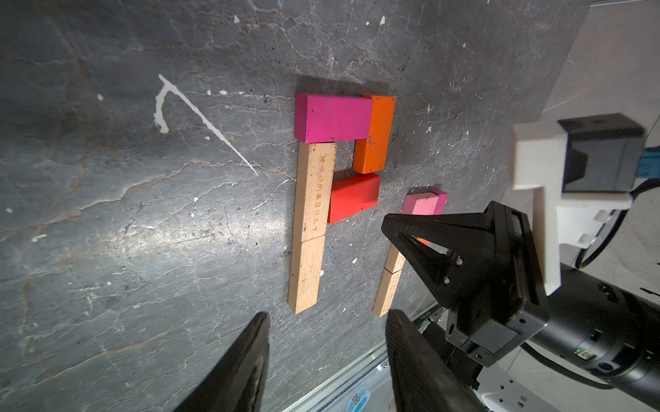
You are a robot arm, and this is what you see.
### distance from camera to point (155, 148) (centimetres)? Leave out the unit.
11.6

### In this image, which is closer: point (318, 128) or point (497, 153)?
point (318, 128)

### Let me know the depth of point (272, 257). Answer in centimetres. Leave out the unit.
19.0

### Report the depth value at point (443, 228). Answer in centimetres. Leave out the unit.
17.4

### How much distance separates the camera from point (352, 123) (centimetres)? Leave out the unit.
17.2

